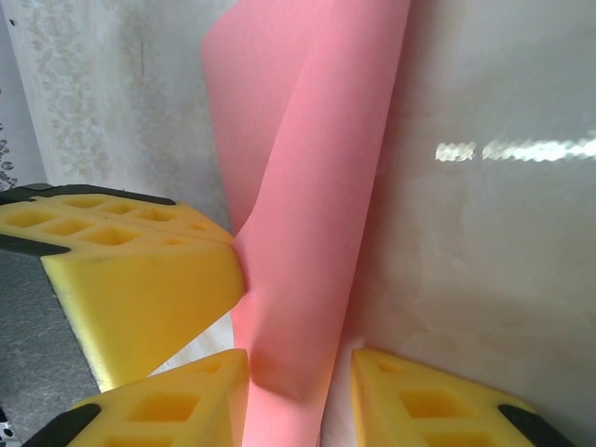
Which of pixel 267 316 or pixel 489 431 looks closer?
pixel 489 431

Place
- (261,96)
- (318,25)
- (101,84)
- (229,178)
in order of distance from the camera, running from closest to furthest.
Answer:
1. (318,25)
2. (261,96)
3. (229,178)
4. (101,84)

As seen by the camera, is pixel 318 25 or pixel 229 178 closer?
pixel 318 25

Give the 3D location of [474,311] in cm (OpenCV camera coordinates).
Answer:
(3.3, 1.6, 6.8)

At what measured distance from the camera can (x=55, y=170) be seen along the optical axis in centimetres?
44.1

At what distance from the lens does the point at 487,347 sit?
68 mm

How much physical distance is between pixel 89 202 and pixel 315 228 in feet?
0.242

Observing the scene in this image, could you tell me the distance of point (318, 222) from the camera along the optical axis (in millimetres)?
81

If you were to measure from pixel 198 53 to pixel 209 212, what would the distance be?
0.057 metres

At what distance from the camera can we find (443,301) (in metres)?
0.073

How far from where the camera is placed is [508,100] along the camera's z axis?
56 mm

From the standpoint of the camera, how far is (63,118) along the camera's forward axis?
32.8 centimetres

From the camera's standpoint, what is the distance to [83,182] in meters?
0.322

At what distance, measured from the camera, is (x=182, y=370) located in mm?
77

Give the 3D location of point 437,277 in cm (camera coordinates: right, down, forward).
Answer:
(2.8, 1.0, 7.2)

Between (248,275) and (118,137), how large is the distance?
0.160m

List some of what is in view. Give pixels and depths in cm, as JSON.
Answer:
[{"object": "paper", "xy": [316, 232], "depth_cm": 8.3}]

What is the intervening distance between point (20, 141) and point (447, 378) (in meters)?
0.668
